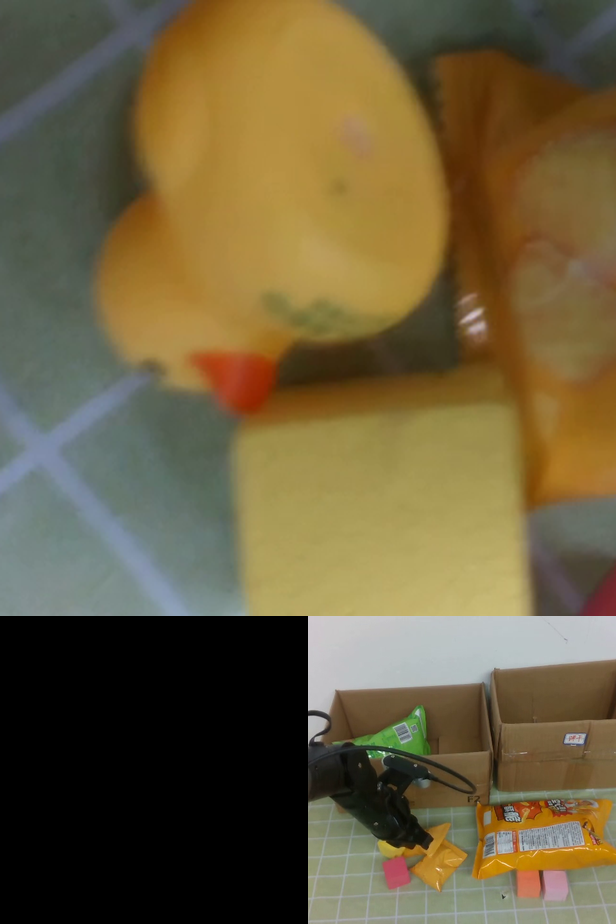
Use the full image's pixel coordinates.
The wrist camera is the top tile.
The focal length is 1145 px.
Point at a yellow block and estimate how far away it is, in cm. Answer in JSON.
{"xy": [382, 546], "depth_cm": 15.1}
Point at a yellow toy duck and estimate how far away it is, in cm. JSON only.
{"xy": [278, 194], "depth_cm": 14.2}
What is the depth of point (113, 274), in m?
0.156
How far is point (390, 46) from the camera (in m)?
0.183
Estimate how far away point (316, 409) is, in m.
0.152
